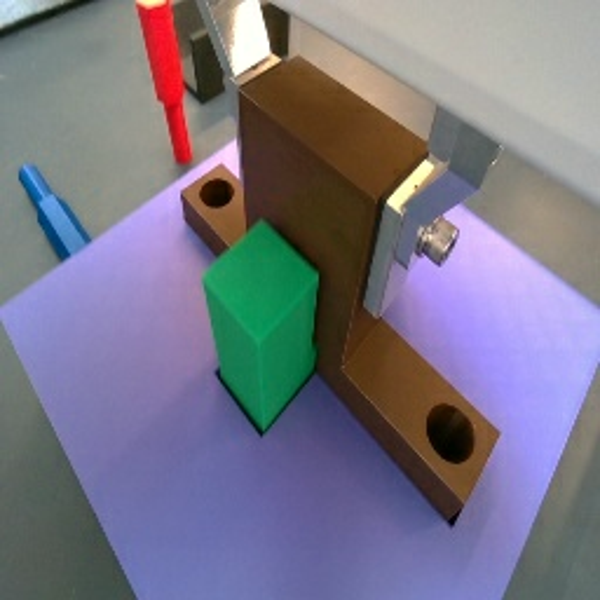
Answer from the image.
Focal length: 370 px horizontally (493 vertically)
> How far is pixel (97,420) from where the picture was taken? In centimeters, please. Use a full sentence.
Pixel (97,420) appears at a camera distance of 16.2 cm.
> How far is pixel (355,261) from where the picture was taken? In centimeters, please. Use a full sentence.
Pixel (355,261) appears at a camera distance of 12.6 cm.
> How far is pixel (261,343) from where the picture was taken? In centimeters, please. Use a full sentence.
Pixel (261,343) appears at a camera distance of 12.0 cm.
